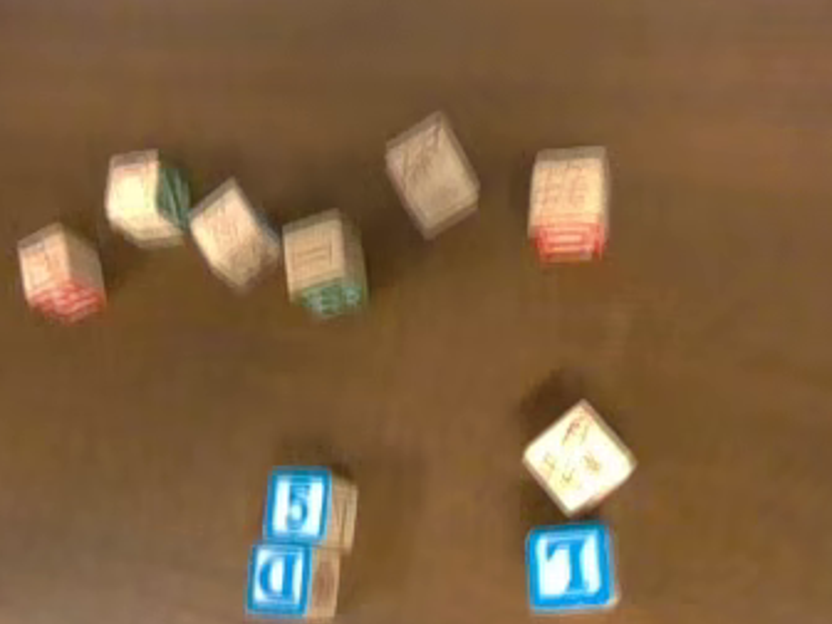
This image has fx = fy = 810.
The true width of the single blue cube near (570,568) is 3.2 centimetres.
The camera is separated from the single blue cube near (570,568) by 31.0 centimetres.
